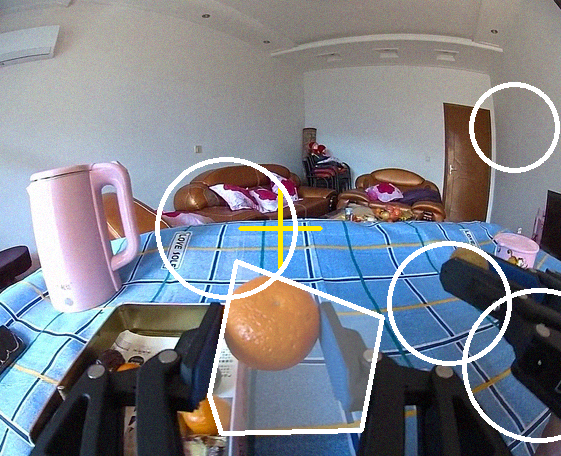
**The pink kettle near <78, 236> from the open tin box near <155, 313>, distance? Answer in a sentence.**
In the real scene, the pink kettle near <78, 236> and the open tin box near <155, 313> are separated by 0.18 m, point to point.

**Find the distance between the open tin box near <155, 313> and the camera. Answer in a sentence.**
From the lens, the open tin box near <155, 313> is about 0.24 m away.

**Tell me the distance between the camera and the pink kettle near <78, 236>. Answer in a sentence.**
The distance between the lens and the pink kettle near <78, 236> is 0.27 m.

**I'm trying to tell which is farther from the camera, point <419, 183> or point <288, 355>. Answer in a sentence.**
Comparing how far point <419, 183> and point <288, 355> are from the camera, the farther is point <419, 183>.

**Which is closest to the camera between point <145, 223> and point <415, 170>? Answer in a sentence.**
Depth-wise, of point <145, 223> and point <415, 170>, the nearer is point <145, 223>.

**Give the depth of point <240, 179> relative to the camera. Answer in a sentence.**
The depth of point <240, 179> is 2.89 m.

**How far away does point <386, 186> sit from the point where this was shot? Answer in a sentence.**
The distance between the lens and point <386, 186> is 3.31 m.

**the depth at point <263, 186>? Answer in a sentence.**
Along the camera's viewing axis, point <263, 186> is 3.12 m out.

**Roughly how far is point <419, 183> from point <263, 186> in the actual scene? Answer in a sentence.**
In the real scene, point <419, 183> and point <263, 186> are separated by 2.33 m, point to point.

